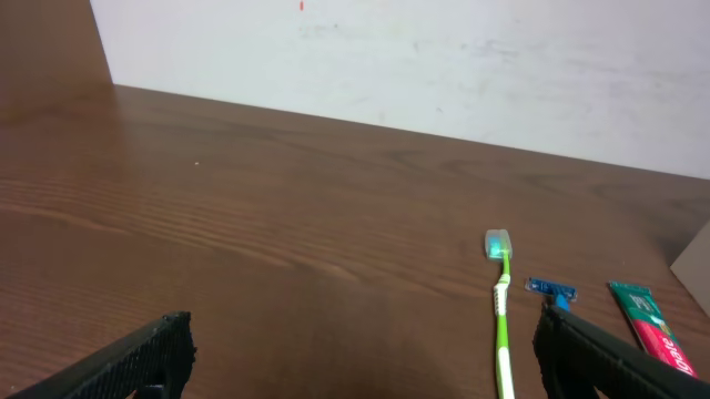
In the photo, the toothpaste tube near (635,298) is found to the right of the gripper.
The toothbrush near (499,248) sits 0.296 m from the gripper's fingertips.
The axial distance from the jaws to the toothpaste tube is 0.175 m.
